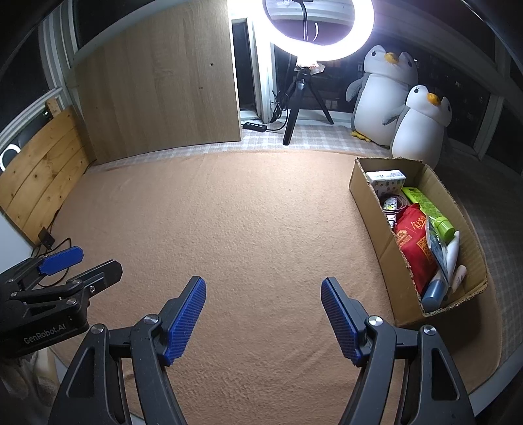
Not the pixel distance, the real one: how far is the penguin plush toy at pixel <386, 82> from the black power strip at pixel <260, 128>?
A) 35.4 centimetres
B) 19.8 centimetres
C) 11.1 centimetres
A)

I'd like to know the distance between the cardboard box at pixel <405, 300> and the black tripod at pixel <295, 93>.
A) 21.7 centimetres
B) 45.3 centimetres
B)

